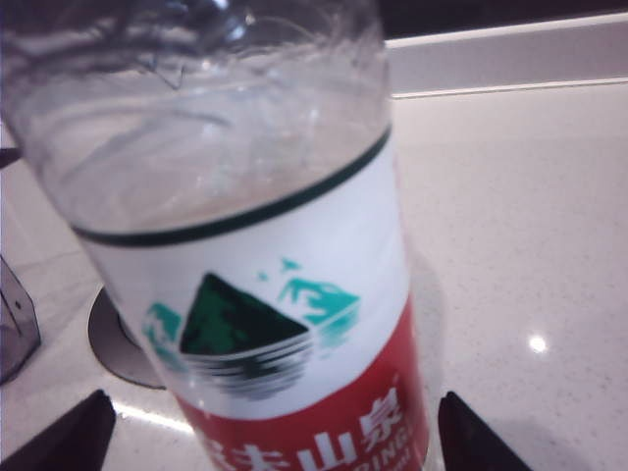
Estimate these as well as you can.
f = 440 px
**Question:** Tell me the distance between the spot at (471, 358) and the spot at (404, 67).
A) 370mm
B) 647mm
**Answer:** A)

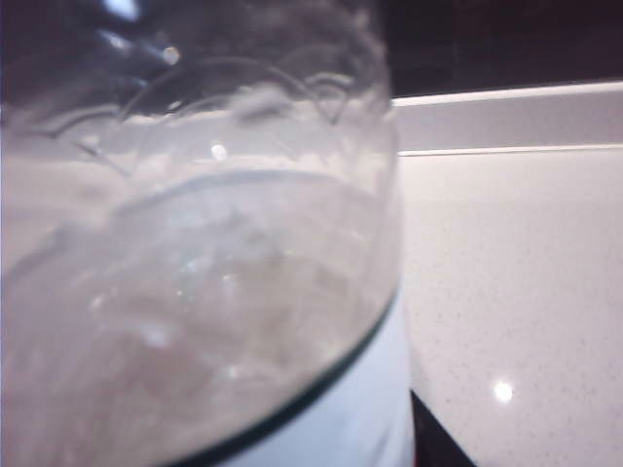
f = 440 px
**Question:** Tell me the distance between the spot at (427, 234) and the spot at (458, 402).
A) 281mm
B) 152mm
**Answer:** B)

